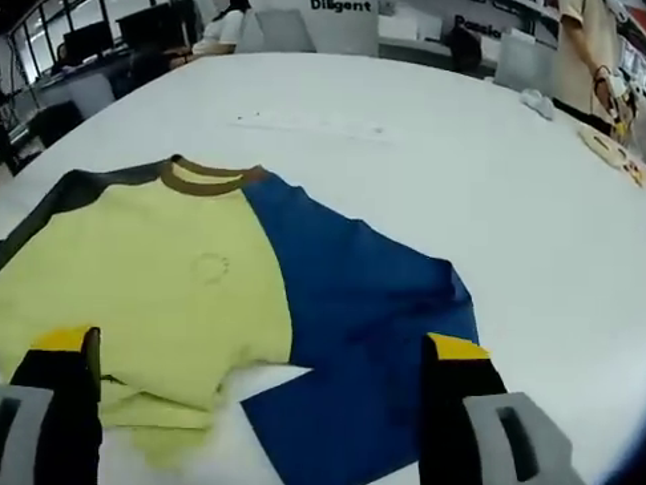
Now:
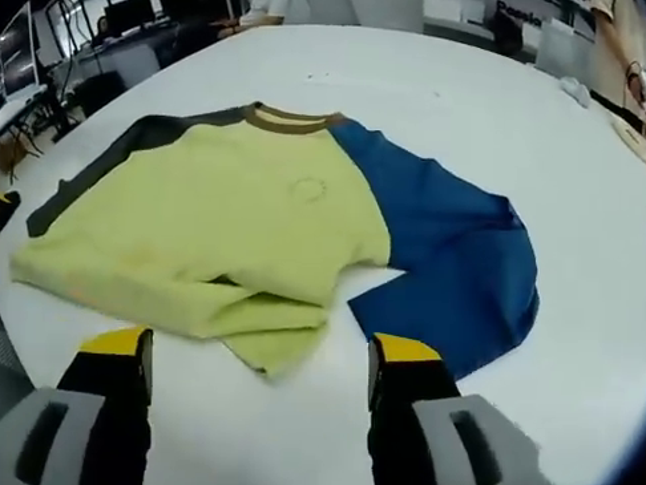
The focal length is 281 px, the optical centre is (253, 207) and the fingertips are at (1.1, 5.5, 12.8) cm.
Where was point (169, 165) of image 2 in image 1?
[84, 232]
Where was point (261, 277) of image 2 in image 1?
[145, 376]
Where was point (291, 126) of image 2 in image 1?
[204, 186]
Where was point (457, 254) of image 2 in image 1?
[374, 347]
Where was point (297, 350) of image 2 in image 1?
[184, 450]
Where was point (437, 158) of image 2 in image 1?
[367, 218]
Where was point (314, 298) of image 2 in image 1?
[197, 402]
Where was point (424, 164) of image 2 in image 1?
[351, 226]
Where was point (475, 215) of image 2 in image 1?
[405, 292]
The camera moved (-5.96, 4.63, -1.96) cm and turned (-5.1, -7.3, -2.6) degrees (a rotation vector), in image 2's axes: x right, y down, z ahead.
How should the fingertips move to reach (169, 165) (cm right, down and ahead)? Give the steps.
In image 1: (84, 232)
Lens distortion: too large to triangulate
Depth by eye ≈ 32.7 cm
Right of the camera ≈ -10.2 cm
Down from the camera ≈ -5.1 cm
Offset = (right, down, depth) − fingertips = (-10.2, -5.1, 32.7) − (1.1, 5.5, 12.8) = (-11.3, -10.6, 19.9) cm
Between the fingers? no
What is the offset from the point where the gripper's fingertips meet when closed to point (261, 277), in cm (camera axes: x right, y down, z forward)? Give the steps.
In image 1: (145, 376)
Lens distortion: too large to triangulate
Depth by eye ≈ 18.6 cm
Right of the camera = (x − centre x) × depth / focal length = (261 − 253) × 18.6 / 281 = 0.5 cm
Down from the camera = (y − centre y) × depth / focal length = (277 − 207) × 18.6 / 281 = 4.6 cm
Offset = (right, down, depth) − fingertips = (0.5, 4.6, 18.6) − (1.1, 5.5, 12.8) = (-0.6, -0.9, 5.8) cm
Between the fingers? no
